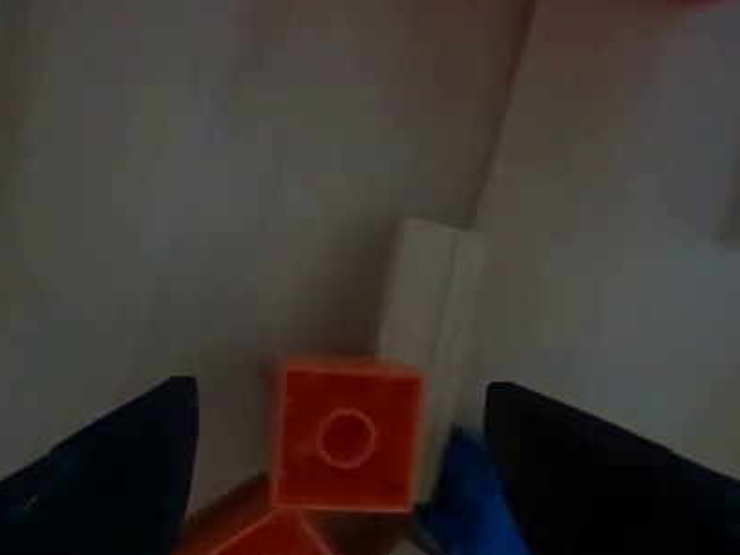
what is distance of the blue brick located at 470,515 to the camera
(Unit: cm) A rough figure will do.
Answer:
15
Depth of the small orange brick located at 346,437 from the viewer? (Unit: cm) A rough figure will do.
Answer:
13
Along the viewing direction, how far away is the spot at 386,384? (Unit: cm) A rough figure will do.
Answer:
13
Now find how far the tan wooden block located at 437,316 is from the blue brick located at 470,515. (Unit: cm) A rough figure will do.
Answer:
5
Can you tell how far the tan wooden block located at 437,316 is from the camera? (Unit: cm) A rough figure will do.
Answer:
16
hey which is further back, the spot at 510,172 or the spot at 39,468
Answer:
spot at 510,172
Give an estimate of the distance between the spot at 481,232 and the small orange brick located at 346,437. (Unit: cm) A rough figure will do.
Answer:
7
